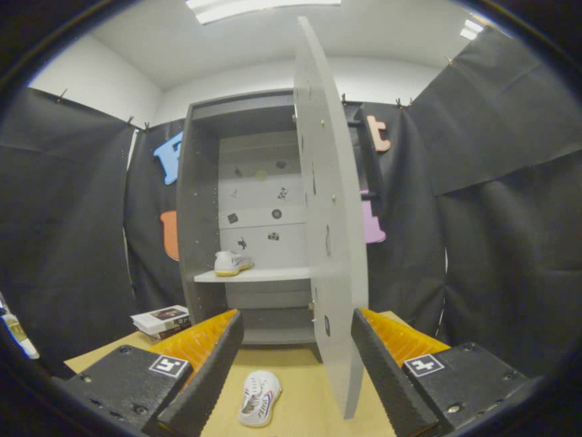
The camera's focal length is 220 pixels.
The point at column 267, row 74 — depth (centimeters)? 146.5 cm
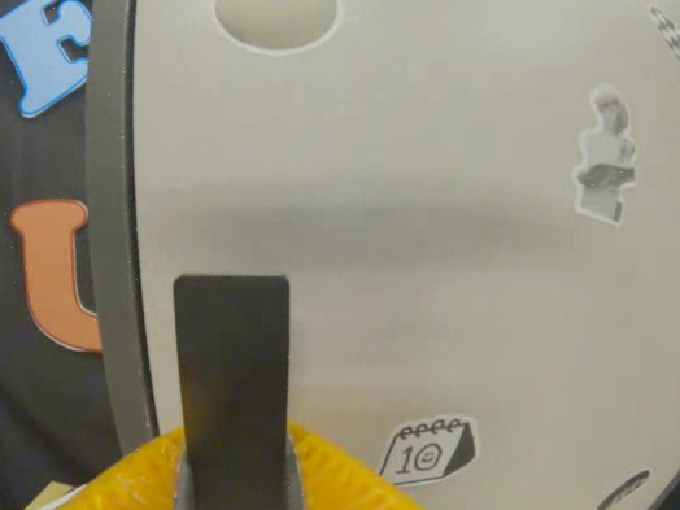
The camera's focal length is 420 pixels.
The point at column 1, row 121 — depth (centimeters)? 60.8 cm
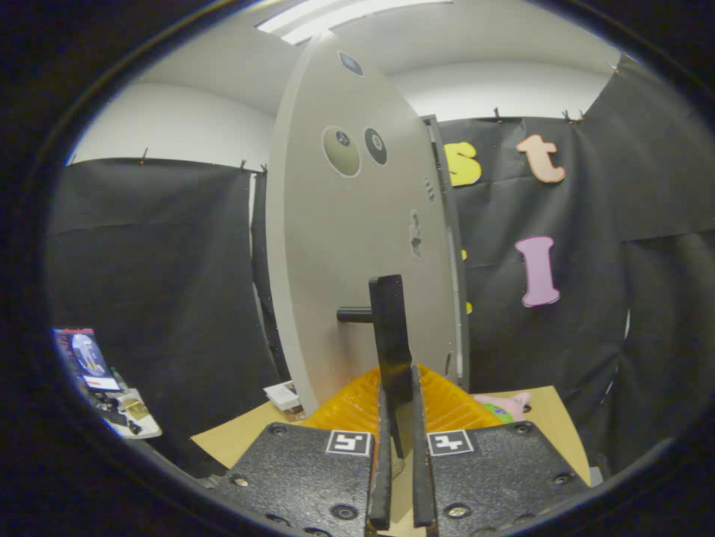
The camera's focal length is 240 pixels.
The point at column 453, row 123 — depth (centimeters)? 90.3 cm
